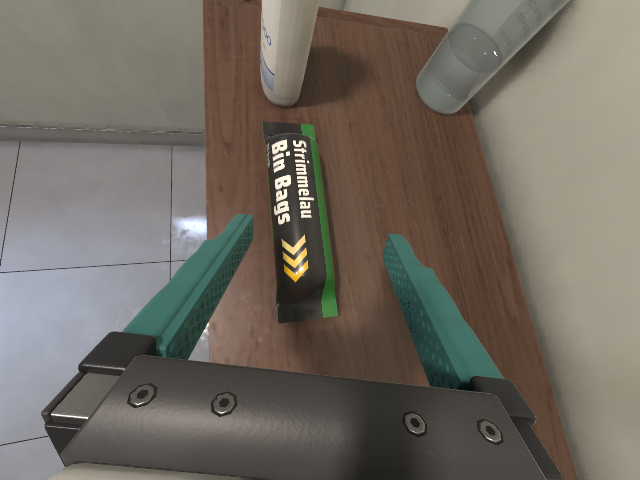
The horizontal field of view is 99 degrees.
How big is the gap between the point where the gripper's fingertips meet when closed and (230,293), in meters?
0.12

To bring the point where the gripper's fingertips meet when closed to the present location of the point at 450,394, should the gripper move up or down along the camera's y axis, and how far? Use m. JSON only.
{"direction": "down", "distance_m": 0.036}

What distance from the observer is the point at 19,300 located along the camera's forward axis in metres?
1.05

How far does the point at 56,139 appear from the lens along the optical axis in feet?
3.96

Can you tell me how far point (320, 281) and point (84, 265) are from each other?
133.3 cm

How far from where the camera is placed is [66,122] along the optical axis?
3.718 feet

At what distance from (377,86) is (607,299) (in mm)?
327

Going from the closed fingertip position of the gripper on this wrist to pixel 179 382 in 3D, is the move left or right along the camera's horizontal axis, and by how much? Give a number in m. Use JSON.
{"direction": "left", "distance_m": 0.028}

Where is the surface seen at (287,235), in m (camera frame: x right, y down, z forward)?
(-0.026, -0.004, 0.217)

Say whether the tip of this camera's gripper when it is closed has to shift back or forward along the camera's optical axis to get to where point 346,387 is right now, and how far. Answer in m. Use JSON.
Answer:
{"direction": "back", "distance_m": 0.110}

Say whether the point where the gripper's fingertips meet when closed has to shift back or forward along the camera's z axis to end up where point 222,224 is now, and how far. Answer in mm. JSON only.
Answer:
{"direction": "forward", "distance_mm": 87}

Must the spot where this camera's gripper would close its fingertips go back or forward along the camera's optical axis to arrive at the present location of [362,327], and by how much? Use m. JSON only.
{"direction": "forward", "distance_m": 0.092}

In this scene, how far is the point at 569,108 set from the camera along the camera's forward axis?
27.2cm

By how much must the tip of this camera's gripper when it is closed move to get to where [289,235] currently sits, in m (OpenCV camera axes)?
(-0.024, -0.001, 0.048)

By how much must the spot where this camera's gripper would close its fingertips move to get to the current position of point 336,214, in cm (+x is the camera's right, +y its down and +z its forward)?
(1.7, -2.5, 11.7)

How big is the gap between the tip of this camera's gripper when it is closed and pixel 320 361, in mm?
134

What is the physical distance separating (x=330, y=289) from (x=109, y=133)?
1451mm

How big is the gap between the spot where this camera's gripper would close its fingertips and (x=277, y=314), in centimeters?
9.0

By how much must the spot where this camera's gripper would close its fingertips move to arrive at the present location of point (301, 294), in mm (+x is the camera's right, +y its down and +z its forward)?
(-15, 46, 54)

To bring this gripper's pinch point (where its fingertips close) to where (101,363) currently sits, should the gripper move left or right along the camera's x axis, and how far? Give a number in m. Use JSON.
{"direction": "left", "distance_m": 0.051}
